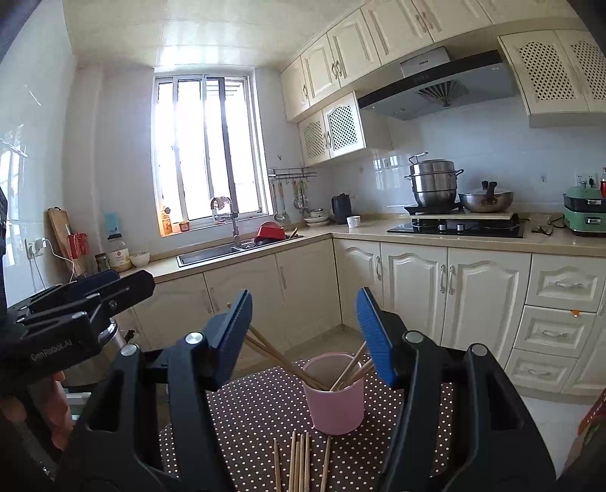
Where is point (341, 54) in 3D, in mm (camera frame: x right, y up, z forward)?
(269, 1277, 1286)

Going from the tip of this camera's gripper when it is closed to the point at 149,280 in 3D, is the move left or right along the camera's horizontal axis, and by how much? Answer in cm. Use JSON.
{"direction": "left", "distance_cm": 10.3}

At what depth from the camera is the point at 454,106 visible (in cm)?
112.4

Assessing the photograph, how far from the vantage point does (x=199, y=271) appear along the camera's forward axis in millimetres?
1111

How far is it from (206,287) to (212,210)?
686mm

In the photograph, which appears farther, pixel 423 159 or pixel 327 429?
pixel 423 159

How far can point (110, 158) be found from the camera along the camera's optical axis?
3.920ft

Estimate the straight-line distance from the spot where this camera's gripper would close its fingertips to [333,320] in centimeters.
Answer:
164.7

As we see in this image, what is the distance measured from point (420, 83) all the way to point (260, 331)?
164.0 cm

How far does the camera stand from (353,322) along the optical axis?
5.180 ft

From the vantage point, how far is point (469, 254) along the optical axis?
0.817 meters

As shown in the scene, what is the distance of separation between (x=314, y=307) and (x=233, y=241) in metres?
0.807

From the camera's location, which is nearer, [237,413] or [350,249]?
[237,413]

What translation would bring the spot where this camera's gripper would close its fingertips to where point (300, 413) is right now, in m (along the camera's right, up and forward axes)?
(-0.007, -0.257, 0.167)

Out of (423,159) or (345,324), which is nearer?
(423,159)

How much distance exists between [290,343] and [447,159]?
1638 millimetres

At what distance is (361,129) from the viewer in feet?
4.902

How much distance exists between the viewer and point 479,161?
1.112m

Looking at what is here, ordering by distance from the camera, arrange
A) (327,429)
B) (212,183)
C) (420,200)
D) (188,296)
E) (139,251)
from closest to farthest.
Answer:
(327,429) → (188,296) → (420,200) → (139,251) → (212,183)

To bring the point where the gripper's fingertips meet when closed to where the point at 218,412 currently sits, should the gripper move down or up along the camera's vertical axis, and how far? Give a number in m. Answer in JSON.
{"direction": "down", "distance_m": 0.278}

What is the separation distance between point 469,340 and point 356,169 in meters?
1.687

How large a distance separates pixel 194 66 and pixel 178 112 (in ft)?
1.543

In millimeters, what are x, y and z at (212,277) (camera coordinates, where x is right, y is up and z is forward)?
(-480, -234, 1147)

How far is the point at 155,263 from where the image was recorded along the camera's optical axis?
134.0cm

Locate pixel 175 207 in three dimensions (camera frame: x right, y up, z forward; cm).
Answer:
(-99.5, 20.5, 162.0)

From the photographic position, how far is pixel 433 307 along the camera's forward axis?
3.329 feet

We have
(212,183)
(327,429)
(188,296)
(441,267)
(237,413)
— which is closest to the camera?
(327,429)
